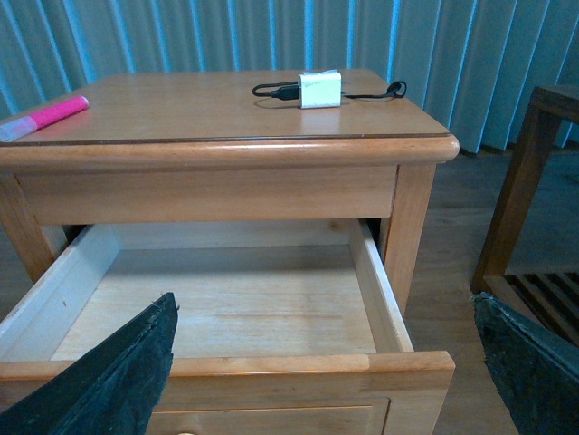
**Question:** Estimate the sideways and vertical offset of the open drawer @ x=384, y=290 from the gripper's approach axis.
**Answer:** right 0.080 meters / down 0.155 meters

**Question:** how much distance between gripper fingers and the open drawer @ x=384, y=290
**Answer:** 0.254 meters

